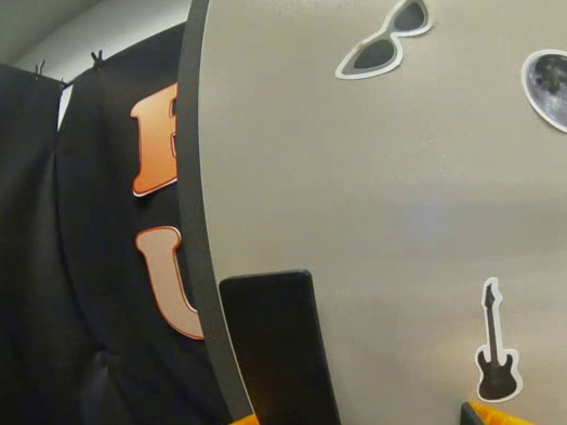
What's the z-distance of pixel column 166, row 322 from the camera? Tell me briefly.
82.8 cm.

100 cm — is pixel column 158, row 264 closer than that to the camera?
Yes

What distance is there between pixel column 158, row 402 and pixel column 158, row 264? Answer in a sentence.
The distance is about 45.1 cm.

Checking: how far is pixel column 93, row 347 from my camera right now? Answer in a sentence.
I'd estimate 84.7 cm.

